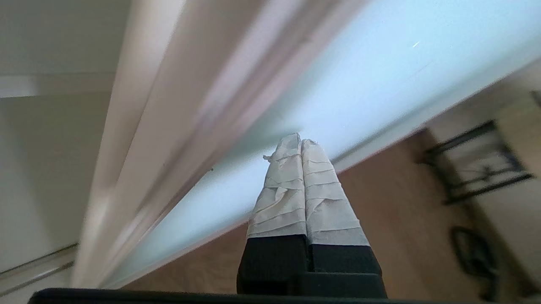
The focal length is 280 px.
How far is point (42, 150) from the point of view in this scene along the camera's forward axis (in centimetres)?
52.1

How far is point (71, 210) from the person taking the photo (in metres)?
0.505

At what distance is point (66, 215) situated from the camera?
49.7cm

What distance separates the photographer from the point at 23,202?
47.1cm

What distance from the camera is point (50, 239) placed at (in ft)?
1.540

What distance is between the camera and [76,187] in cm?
52.7

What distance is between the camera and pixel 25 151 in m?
0.506

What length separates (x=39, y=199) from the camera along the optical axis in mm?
485

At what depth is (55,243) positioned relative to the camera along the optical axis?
470mm
